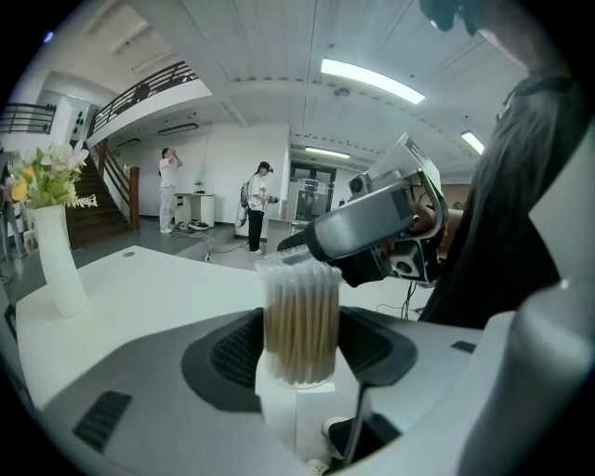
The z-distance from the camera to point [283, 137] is 105.4 in.
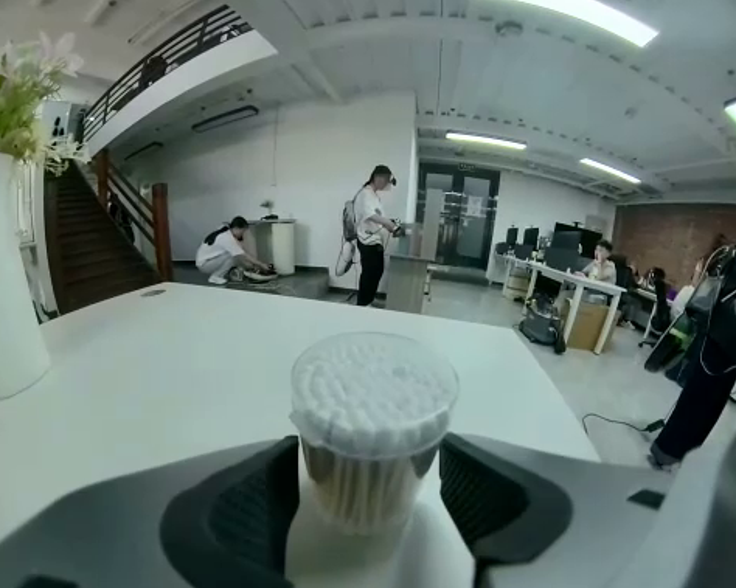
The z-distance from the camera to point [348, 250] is 106.2 in.
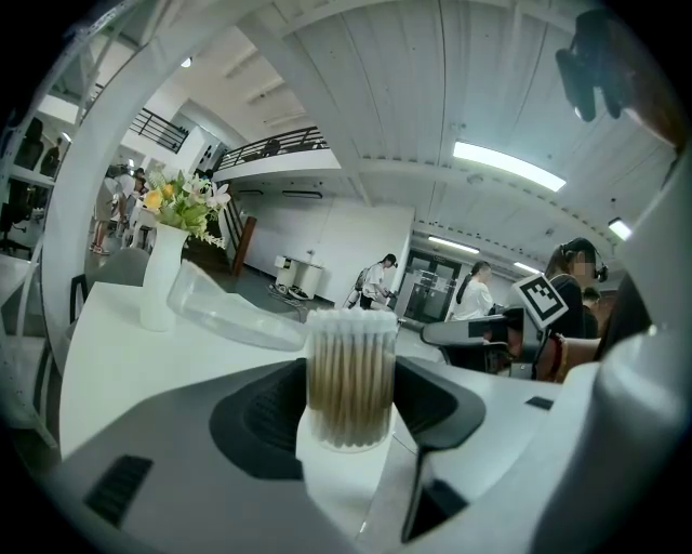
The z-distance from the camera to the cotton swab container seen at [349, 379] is 2.9 in.
